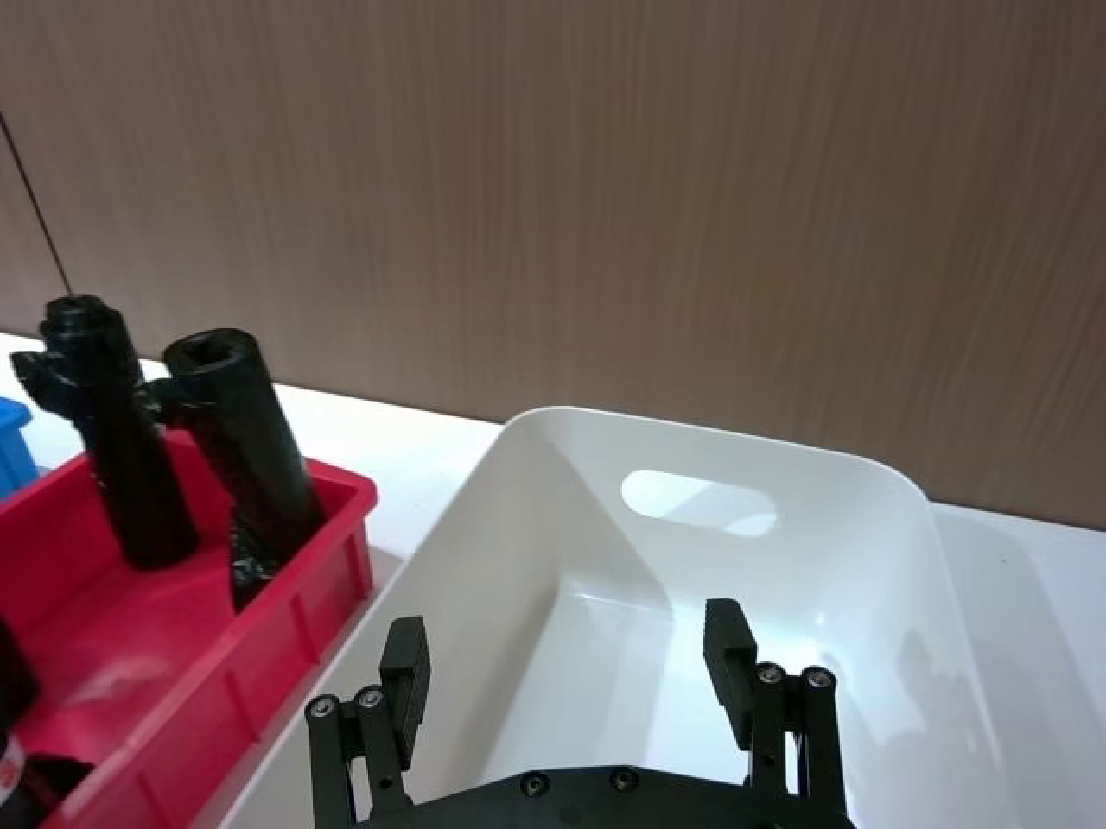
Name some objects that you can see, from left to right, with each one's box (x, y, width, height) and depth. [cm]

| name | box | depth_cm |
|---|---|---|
| red plastic bin | [0, 433, 377, 396] | 33.9 |
| white plastic bin | [233, 408, 783, 421] | 39.4 |

